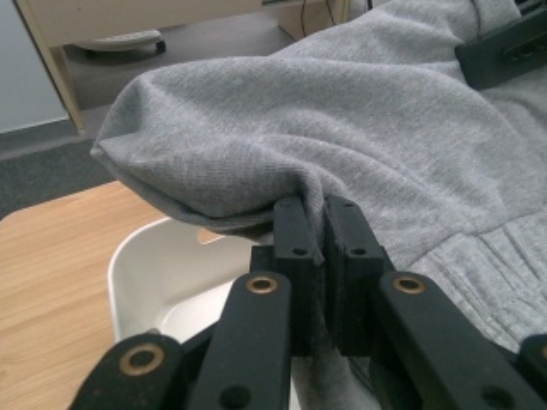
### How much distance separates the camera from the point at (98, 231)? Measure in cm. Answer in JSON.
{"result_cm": 37.0}

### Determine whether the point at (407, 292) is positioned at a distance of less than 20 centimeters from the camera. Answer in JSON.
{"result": true}

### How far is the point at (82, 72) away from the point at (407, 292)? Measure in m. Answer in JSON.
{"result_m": 1.974}

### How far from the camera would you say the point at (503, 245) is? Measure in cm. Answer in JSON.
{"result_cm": 14.8}

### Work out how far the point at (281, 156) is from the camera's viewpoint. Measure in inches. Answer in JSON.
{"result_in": 4.4}

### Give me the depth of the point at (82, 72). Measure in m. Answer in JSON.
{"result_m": 1.706}

